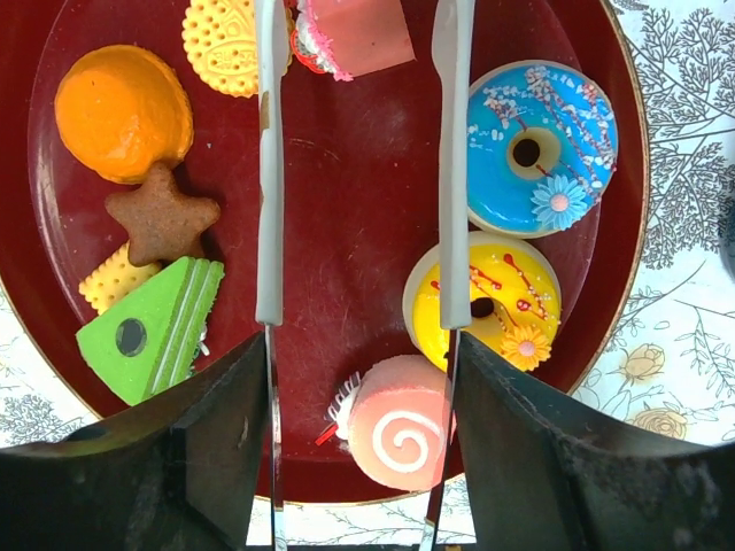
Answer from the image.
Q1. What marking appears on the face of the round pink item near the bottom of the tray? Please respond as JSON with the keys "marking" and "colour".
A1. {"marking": "spiral", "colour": "white"}

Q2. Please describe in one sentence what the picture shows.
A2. A two-fingered gripper is positioned above a dark red round tray of imitation sweets and pastries, which rests on a white cloth with a botanical print.

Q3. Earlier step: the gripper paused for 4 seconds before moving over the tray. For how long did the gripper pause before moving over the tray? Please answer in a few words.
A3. 4 seconds

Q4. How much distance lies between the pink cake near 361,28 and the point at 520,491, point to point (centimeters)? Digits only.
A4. 16.1

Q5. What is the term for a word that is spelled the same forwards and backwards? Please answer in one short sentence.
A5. Such a word is called a palindrome.

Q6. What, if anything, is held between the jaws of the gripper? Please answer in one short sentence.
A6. The gripper is not holding anything between its jaws.

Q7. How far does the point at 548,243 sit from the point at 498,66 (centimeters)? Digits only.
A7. 8.0

